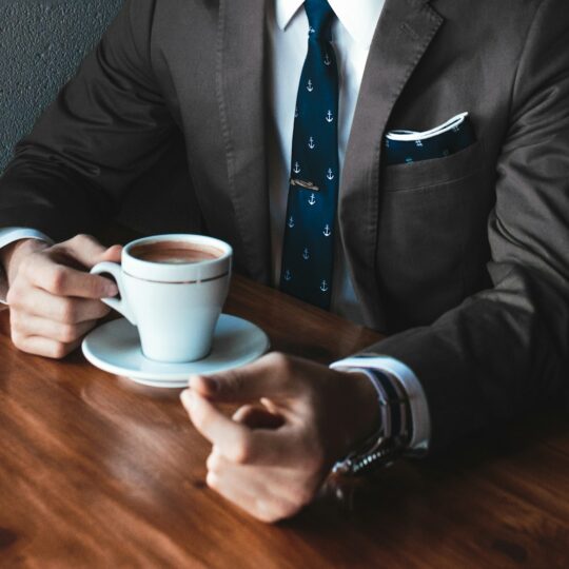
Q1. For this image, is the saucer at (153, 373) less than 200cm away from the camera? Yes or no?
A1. Yes.

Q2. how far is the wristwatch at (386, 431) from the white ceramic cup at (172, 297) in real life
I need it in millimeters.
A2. Approx. 211mm.

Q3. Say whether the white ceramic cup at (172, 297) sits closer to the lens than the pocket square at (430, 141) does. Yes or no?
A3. Yes.

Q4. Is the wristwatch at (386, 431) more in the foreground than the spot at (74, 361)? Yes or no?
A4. Yes.

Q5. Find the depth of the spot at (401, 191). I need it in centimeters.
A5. Approx. 137.7cm.

